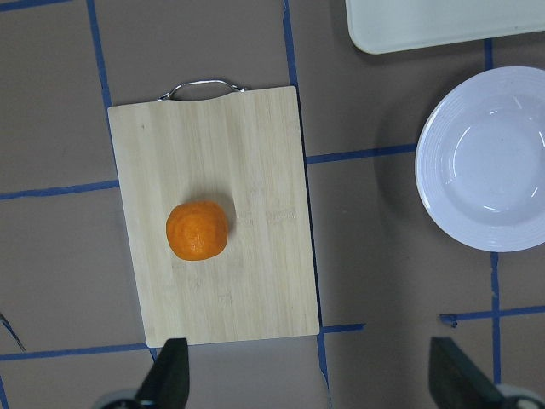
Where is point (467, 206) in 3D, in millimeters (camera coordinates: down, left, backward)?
(1, -244, -499)

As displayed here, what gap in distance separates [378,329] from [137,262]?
0.34 metres

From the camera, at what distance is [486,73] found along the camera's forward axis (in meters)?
0.45

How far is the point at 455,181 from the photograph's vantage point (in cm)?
49.9

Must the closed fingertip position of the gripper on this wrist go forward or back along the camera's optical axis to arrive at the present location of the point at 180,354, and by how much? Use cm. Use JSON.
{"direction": "back", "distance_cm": 2.5}

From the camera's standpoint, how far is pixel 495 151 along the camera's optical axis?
49.7 cm

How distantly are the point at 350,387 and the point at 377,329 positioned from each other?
0.314ft

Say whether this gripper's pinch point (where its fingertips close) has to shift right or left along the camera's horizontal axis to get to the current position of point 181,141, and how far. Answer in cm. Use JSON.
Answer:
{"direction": "left", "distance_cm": 13.2}

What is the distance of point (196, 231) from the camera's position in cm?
45.7

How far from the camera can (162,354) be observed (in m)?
0.13

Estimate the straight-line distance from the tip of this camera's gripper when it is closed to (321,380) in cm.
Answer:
44.9

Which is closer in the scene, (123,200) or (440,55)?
(440,55)

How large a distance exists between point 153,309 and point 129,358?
0.295 ft

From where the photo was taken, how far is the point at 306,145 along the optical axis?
0.51 meters

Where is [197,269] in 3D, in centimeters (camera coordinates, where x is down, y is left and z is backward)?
(8.6, 10.4, -53.6)

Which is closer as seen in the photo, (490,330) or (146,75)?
(146,75)

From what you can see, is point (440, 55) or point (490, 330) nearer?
point (440, 55)

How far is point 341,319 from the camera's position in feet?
1.80

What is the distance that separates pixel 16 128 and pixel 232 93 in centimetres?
29.2

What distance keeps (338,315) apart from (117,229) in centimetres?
32.6

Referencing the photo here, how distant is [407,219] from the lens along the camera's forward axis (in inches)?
20.54

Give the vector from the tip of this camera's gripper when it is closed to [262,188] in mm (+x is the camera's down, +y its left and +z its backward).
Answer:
(-80, 28, -355)

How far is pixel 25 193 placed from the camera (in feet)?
1.76

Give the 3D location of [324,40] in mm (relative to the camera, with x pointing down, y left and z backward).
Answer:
(-205, -62, -488)

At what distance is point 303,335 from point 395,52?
388mm
